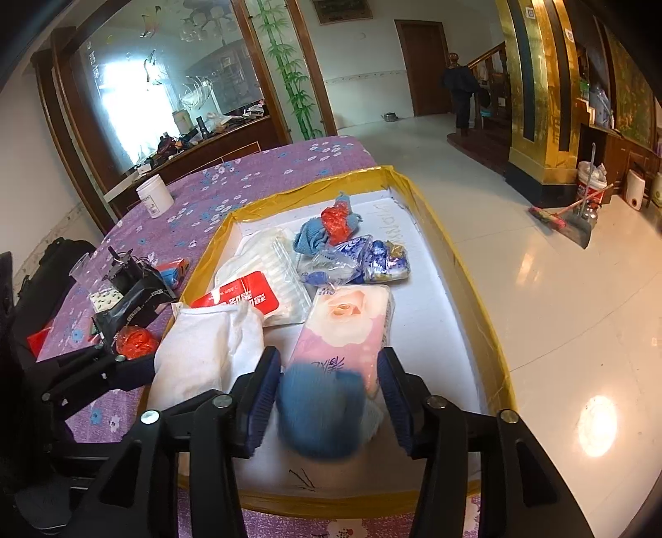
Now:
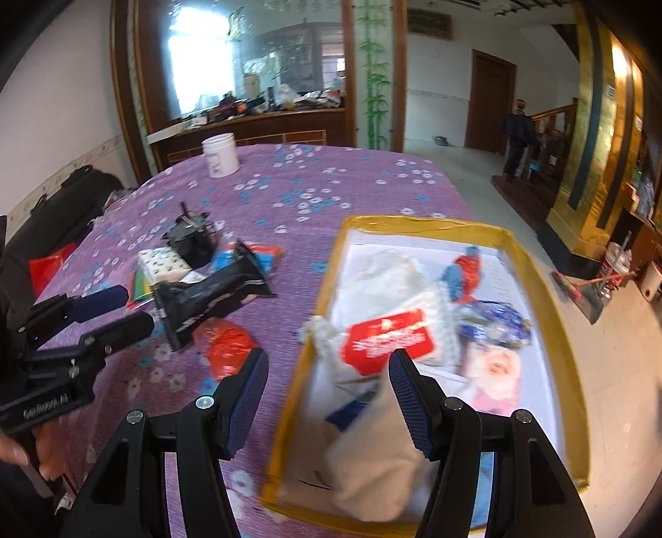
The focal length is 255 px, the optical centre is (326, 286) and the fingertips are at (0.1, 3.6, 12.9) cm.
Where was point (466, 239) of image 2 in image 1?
[348, 191]
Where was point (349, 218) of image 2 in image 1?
[230, 214]
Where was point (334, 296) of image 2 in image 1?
[211, 285]
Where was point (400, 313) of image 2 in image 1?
[232, 281]
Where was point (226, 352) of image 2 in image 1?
[131, 349]
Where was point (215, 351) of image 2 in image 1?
[125, 350]
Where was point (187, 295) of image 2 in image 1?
[111, 315]
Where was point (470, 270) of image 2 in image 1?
[333, 218]
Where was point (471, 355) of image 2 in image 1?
[315, 303]
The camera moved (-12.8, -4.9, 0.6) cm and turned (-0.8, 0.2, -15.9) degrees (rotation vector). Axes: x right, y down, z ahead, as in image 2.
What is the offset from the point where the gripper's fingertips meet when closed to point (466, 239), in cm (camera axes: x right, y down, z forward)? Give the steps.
In image 1: (348, 191)
Lens distortion: too large to triangulate
Depth: about 29.7 cm
Right of the camera: about 18.5 cm
Down from the camera: about -6.2 cm
From the fingertips = (right, down, depth) - fingertips = (18.5, -6.2, 29.7) - (0.1, 3.6, 12.9) = (18.4, -9.8, 16.8) cm
Between the fingers? no
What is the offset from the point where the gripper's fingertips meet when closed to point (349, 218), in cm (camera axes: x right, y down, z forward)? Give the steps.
In image 1: (230, 214)
Lens distortion: too large to triangulate
Depth: about 31.1 cm
Right of the camera: about 2.8 cm
Down from the camera: about -8.5 cm
From the fingertips = (right, down, depth) - fingertips = (2.8, -8.5, 31.1) - (0.1, 3.6, 12.9) = (2.7, -12.1, 18.2) cm
Between the fingers? no
